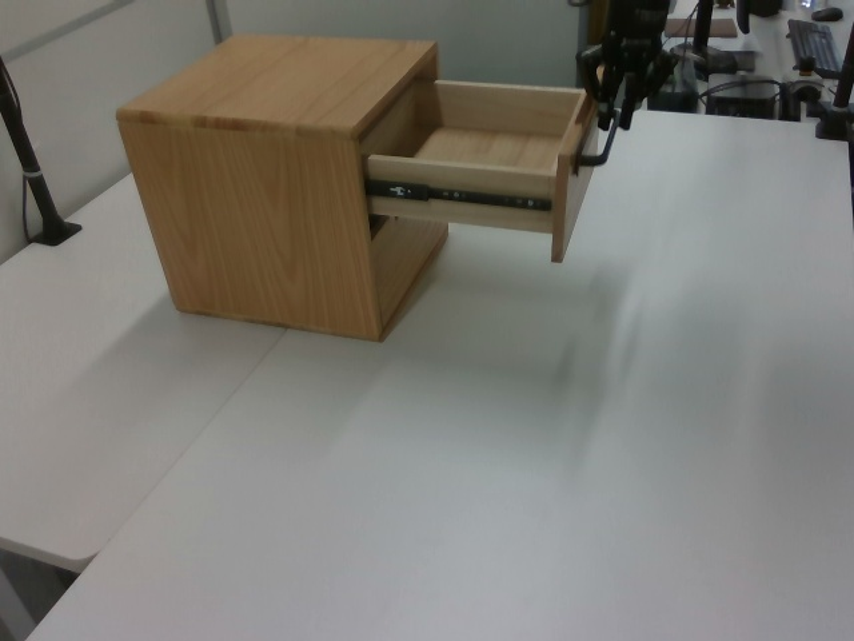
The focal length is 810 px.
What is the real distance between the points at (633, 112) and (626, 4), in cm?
14.8
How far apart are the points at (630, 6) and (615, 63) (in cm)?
7.4
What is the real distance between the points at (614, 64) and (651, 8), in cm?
8.1
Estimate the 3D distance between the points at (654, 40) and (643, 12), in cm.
5.9
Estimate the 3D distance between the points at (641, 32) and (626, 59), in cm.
4.0
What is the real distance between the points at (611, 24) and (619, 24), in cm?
1.3
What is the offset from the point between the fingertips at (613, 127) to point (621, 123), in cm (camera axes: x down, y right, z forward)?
-0.6, 1.1, 0.3
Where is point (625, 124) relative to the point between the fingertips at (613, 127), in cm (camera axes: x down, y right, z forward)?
-0.2, 1.4, -0.7
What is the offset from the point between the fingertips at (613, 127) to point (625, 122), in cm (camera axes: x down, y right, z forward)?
-0.5, 1.4, -0.8
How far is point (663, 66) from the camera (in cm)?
104.5
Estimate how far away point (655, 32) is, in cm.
99.1
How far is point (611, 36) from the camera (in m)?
1.008
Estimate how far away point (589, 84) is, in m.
1.054
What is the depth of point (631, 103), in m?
1.067
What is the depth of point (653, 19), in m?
0.980
